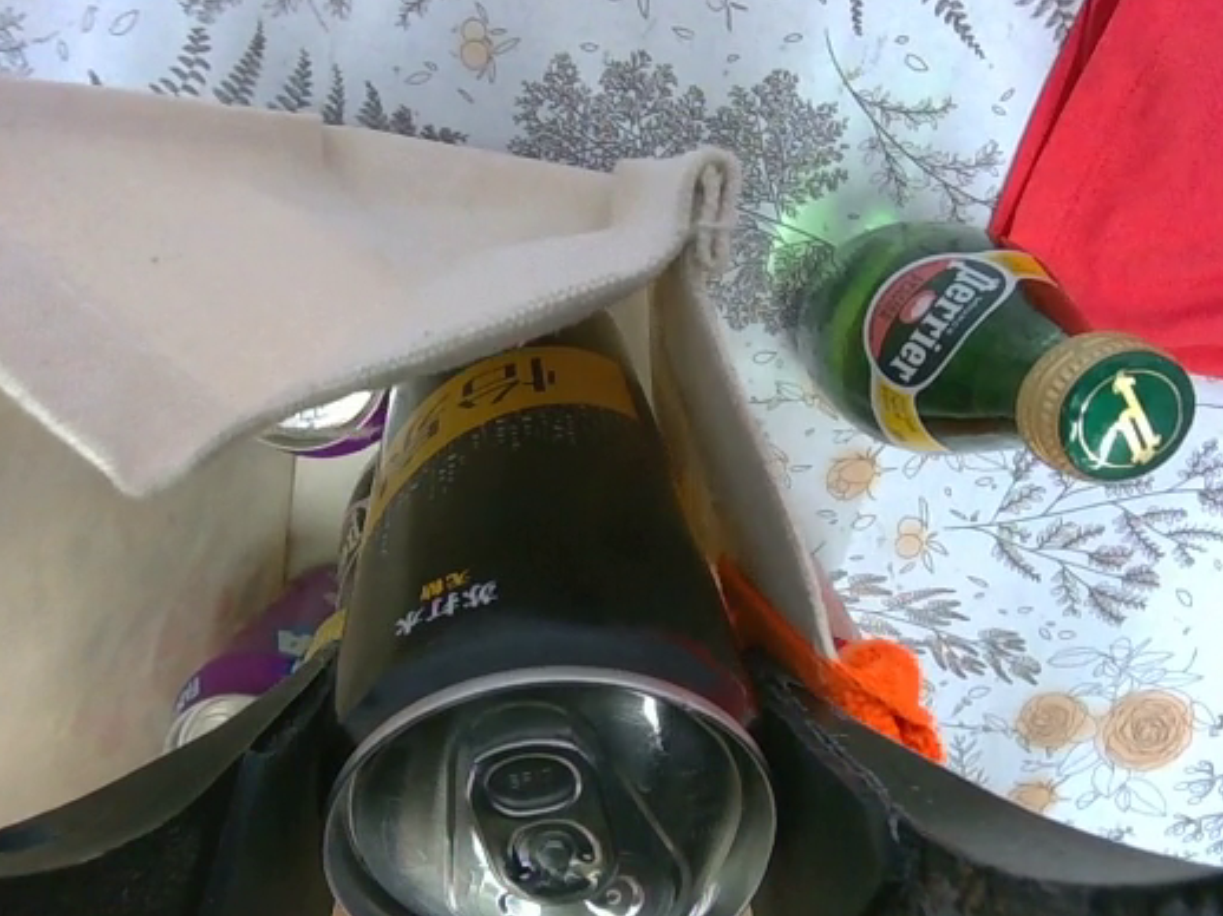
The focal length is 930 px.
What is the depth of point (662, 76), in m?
0.327
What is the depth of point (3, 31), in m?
0.337
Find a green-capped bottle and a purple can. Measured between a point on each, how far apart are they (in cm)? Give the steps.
Green-capped bottle: pixel (936, 331), depth ~ 22.4 cm
Purple can: pixel (270, 645), depth ~ 30.7 cm
Gap in the image plane ~ 20.6 cm
Depth gap = 30.7 - 22.4 = 8.3 cm
Total distance = sqrt(gap in the image plane**2 + depth gap**2) = sqrt(20.6**2 + 8.3**2) = 22.2 cm
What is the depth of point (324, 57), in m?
0.333
